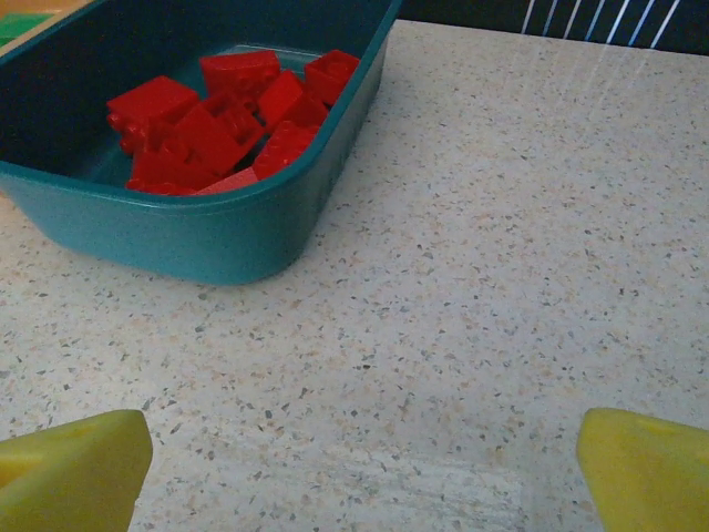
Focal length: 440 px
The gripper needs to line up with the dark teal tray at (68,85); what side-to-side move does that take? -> 15.6 cm to the left
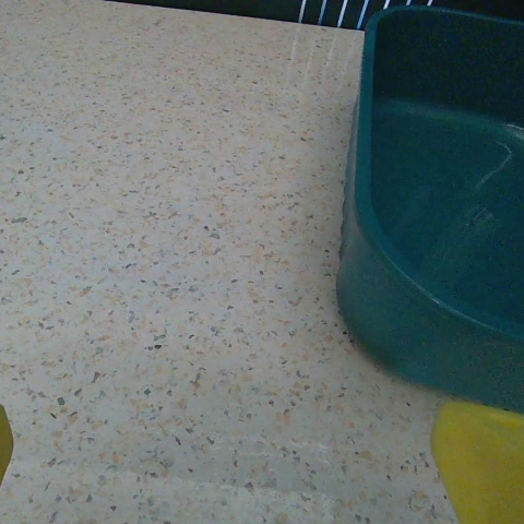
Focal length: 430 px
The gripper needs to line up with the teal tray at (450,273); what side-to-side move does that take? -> 12.1 cm to the right
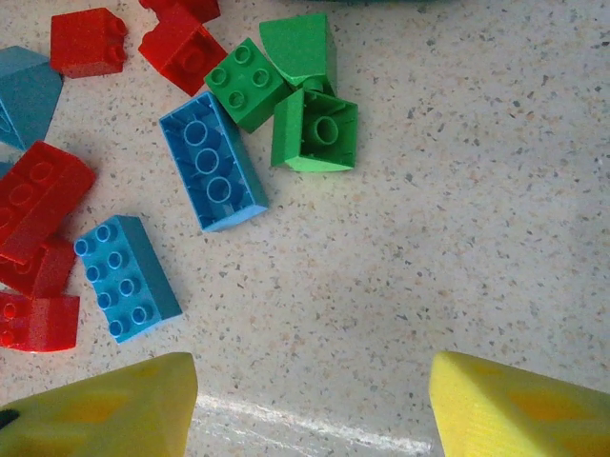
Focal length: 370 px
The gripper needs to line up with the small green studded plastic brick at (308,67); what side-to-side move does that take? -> 0.1 cm to the left
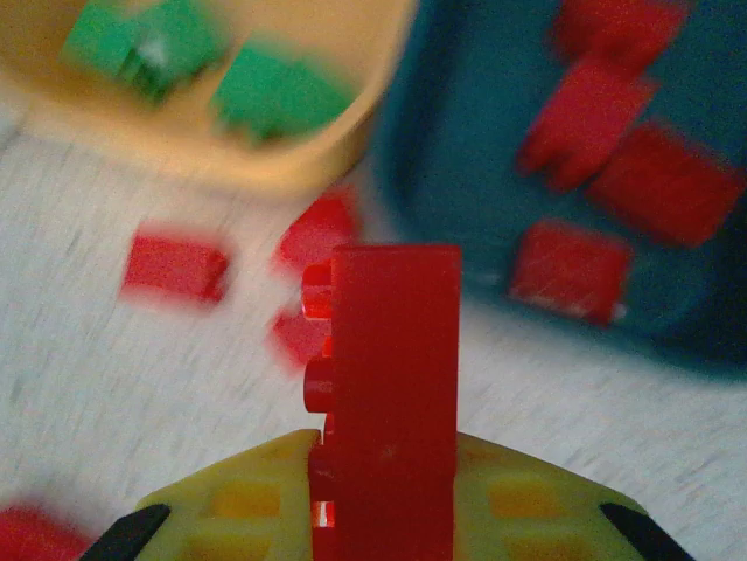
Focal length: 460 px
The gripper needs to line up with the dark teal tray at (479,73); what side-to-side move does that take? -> 4.8 cm to the right
